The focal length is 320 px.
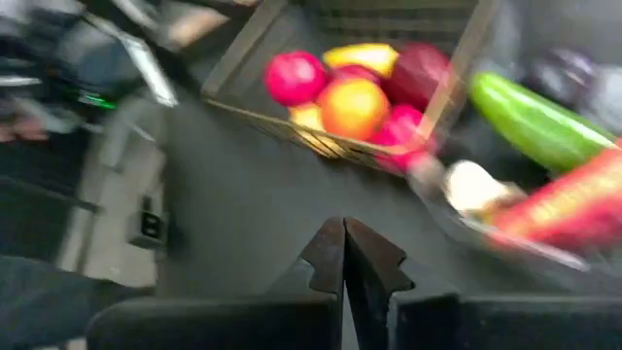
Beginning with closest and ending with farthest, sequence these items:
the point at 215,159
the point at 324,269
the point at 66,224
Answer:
the point at 324,269 < the point at 215,159 < the point at 66,224

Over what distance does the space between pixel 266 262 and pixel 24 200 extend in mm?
2595

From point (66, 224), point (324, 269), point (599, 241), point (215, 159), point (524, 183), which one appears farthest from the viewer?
point (66, 224)

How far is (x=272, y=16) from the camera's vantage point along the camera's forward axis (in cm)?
67.5

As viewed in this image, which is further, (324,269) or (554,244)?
(554,244)

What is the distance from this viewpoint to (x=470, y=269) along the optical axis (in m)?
0.30

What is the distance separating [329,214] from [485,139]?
0.20 metres

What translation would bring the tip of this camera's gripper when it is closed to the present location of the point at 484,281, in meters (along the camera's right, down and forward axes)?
(0.144, 0.079, 0.181)

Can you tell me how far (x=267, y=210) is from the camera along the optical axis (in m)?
0.43

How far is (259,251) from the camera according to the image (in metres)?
0.41

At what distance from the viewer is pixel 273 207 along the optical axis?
1.424 feet

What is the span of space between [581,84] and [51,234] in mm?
2894

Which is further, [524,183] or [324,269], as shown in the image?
[524,183]

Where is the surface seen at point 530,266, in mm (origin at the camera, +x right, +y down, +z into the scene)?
(190, 81, 279)

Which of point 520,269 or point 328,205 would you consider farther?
point 328,205

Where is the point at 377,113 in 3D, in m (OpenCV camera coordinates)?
(0.064, -0.066, 0.332)

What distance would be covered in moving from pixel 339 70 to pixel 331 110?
0.10 m

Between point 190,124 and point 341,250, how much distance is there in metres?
0.60

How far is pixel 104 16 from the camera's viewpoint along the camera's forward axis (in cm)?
60.8

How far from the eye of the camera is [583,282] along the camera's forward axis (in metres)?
0.26

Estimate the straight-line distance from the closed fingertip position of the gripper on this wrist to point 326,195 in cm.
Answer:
29.8

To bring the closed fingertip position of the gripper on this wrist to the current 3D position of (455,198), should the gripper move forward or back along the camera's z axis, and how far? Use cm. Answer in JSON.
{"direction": "forward", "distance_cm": 19.4}

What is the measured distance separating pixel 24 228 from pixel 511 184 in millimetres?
2803

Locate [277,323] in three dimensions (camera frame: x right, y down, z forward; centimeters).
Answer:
(-0.4, 1.6, 3.5)

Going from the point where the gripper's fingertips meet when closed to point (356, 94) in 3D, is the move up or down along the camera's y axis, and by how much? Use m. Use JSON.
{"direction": "up", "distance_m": 0.103}

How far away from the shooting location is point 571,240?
0.858 ft

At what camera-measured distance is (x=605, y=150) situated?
0.25 metres
